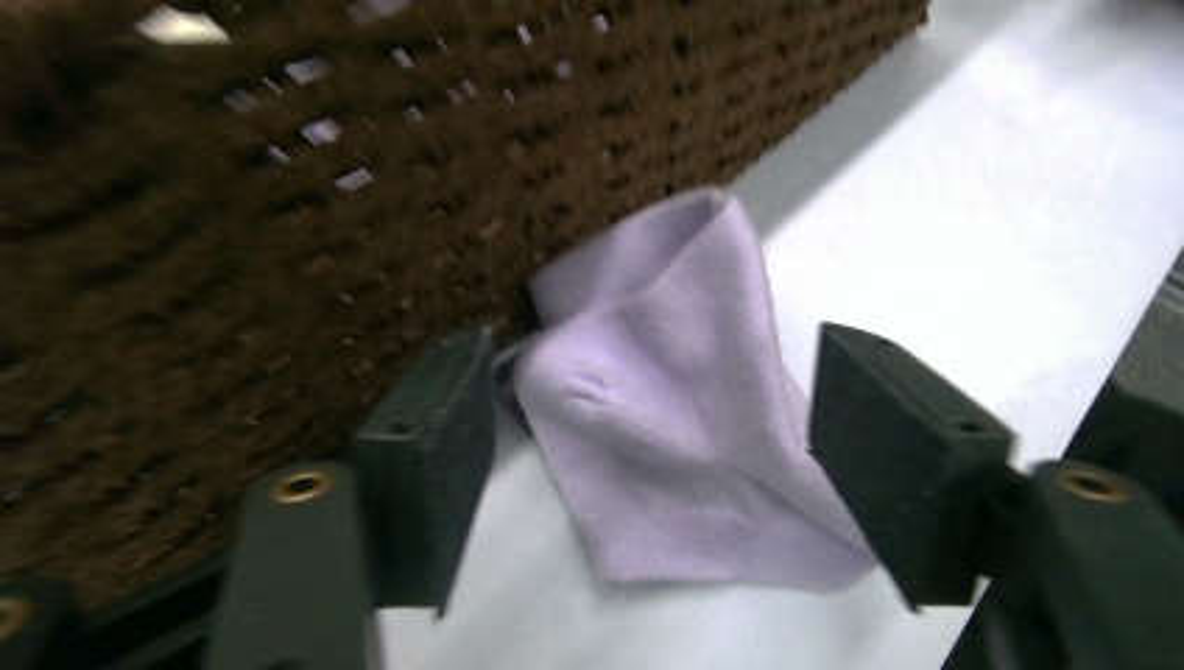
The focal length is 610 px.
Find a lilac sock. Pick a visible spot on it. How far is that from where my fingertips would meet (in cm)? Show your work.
Where the fingertips would meet: pixel (644, 375), depth: about 11.4 cm
Lilac sock: pixel (652, 383), depth: about 15.7 cm
Forward = object depth - fingertip depth = 15.7 - 11.4 = 4.3 cm
Right of the fingertips: about 0.6 cm
Down from the fingertips: about 0.5 cm
Total distance = sqrt(forward^2 + right^2 + down^2) = sqrt(4.3^2 + 0.6^2 + 0.5^2) = 4.4 cm
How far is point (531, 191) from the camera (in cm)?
14.1
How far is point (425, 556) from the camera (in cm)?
7.2
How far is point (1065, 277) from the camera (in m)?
0.20
